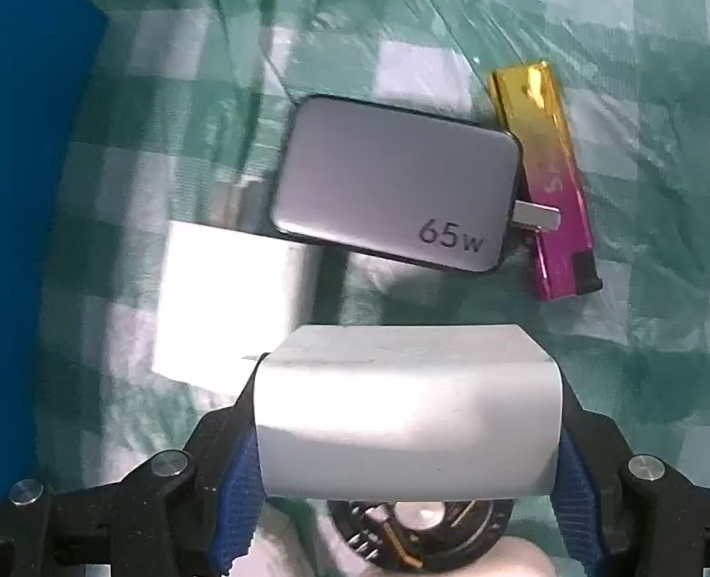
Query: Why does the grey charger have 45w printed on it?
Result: It doesn't; the marking printed on the grey charger reads 65w.
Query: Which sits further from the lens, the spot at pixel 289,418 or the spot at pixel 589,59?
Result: My answer is the spot at pixel 589,59.
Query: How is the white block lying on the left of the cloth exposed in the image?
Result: It is overexposed, so its surface looks bright and washed out.
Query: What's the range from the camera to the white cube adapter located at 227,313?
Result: 15.4 cm from the camera.
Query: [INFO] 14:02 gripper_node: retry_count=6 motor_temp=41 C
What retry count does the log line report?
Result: 6 retries
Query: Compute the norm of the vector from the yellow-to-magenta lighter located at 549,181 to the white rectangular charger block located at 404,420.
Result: About 9.9 cm, straight-line.
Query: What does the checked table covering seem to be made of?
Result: It seems to be made of thin, shiny plastic.
